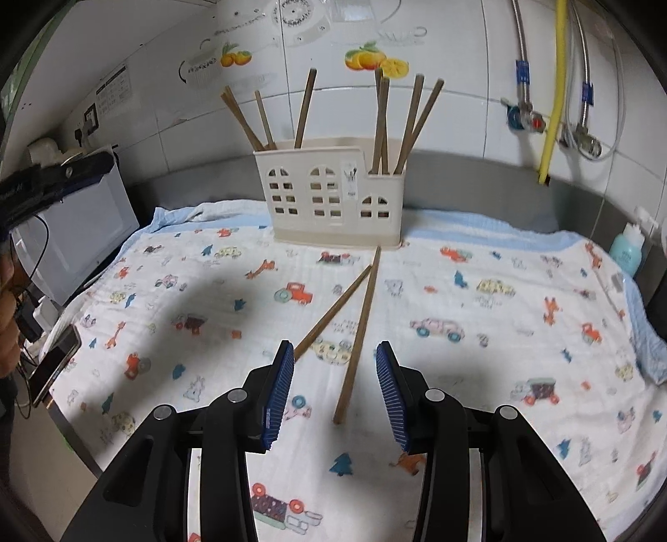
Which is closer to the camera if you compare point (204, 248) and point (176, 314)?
point (176, 314)
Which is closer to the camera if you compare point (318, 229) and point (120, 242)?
point (318, 229)
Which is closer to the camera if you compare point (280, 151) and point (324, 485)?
point (324, 485)
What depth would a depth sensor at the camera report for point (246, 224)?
approximately 0.438 meters
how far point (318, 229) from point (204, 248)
approximately 0.204 meters
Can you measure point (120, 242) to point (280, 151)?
approximately 0.482 meters
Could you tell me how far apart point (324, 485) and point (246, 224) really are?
approximately 0.417 meters
